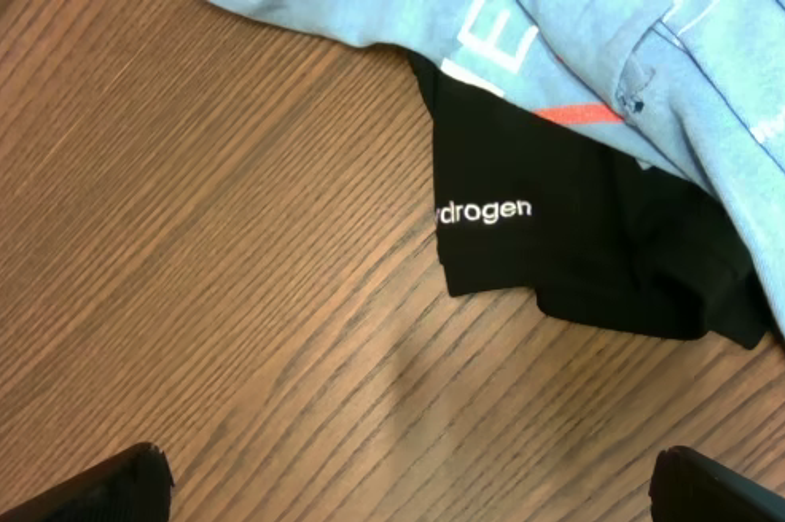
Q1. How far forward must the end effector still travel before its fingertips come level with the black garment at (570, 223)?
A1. About 0.135 metres, forward only.

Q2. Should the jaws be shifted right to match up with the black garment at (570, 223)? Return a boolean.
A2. true

